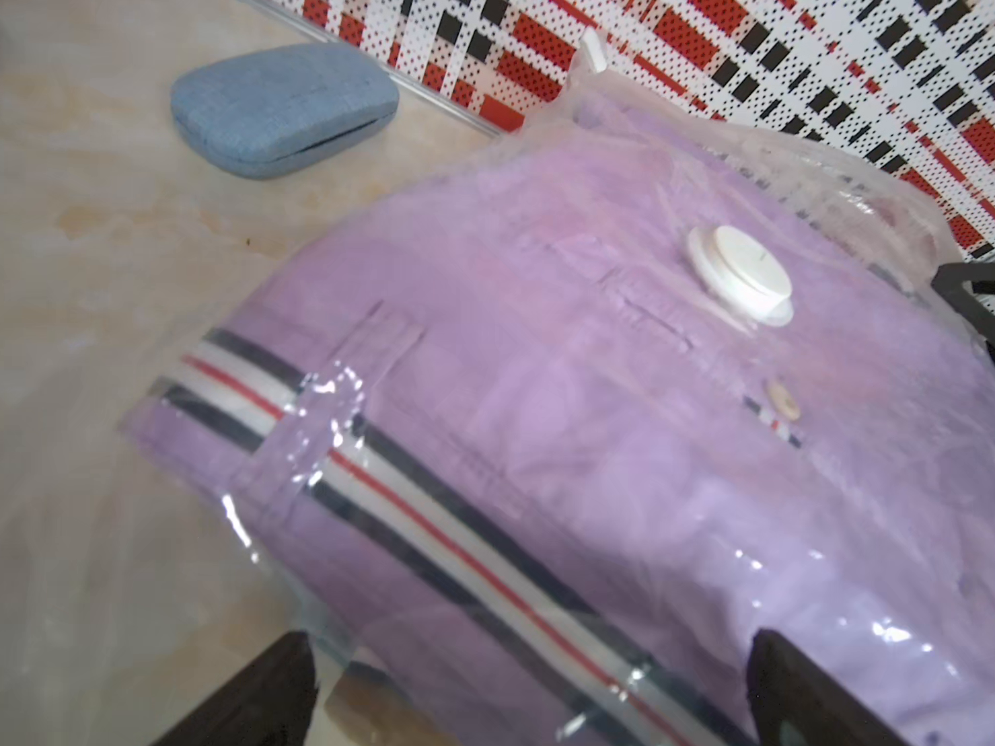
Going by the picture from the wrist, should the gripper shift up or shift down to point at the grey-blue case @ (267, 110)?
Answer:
up
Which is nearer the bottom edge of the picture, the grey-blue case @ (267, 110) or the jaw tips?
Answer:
the jaw tips
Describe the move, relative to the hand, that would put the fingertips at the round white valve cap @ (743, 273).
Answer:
right 7.8 centimeters, up 5.2 centimeters, forward 10.0 centimeters
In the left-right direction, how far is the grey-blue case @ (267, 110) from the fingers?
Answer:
left 15.2 centimeters
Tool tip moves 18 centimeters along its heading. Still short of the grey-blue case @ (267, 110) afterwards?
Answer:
yes
